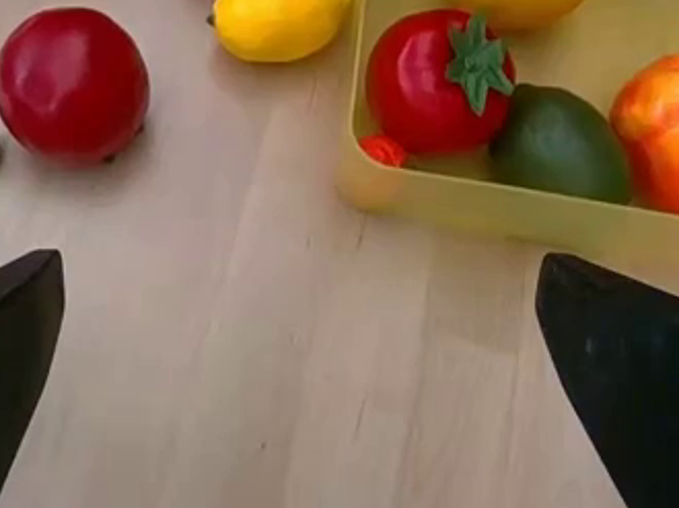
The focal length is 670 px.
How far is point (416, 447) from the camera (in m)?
0.289
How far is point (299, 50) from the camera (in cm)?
33.6
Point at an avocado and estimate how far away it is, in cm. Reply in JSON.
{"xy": [564, 142], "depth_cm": 29.9}
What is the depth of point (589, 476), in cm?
29.0
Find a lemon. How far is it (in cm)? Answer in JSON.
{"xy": [280, 9], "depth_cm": 32.0}
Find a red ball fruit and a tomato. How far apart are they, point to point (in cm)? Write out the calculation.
Red ball fruit: pixel (70, 83), depth ≈ 28.2 cm
Tomato: pixel (439, 79), depth ≈ 28.9 cm
Offset in the image plane ≈ 15.8 cm
Depth offset = 28.9 − 28.2 = 0.7 cm
Total distance = √(offset in the image plane² + depth offset²) = √(15.8² + 0.7²) = 15.8 cm
